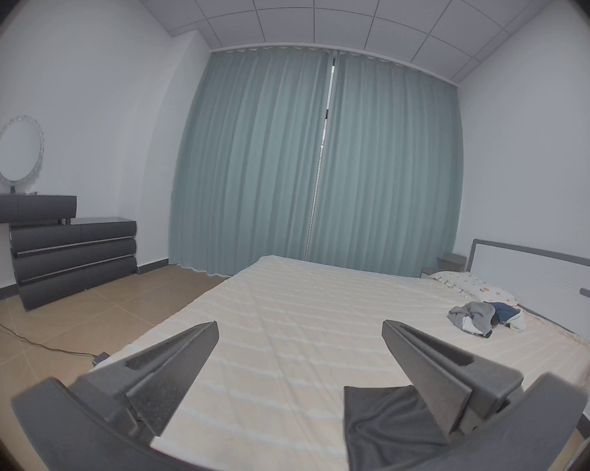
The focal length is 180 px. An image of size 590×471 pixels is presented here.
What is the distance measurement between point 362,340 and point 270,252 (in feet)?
4.54

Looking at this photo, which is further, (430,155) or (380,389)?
(430,155)

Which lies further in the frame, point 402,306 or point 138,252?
point 138,252

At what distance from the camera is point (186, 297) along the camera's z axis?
1.32m

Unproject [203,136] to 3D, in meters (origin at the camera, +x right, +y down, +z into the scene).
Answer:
(-1.054, -1.145, 1.774)

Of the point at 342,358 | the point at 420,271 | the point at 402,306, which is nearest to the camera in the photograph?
the point at 342,358

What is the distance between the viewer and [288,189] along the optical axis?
172.9cm

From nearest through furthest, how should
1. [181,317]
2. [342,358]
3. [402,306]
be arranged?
1. [342,358]
2. [181,317]
3. [402,306]

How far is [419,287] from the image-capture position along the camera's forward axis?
3.663 feet

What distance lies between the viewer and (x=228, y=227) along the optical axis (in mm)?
1820

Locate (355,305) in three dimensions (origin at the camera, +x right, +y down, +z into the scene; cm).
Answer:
(28.0, 32.3, 77.0)

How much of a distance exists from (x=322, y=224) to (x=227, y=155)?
4.105 feet

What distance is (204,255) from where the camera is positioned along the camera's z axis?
1.88 meters

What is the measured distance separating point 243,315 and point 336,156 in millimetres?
1626

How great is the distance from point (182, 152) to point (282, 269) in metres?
1.85

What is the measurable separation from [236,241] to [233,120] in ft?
4.39

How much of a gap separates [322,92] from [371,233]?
62.91 inches

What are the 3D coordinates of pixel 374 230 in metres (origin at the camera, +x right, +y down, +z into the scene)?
(0.795, -0.048, 1.695)

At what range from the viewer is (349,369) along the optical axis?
37.9cm

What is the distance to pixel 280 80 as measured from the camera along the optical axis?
5.362 feet

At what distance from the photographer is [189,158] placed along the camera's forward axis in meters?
1.81

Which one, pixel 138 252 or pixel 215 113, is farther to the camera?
pixel 215 113

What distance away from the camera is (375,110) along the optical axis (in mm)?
1581
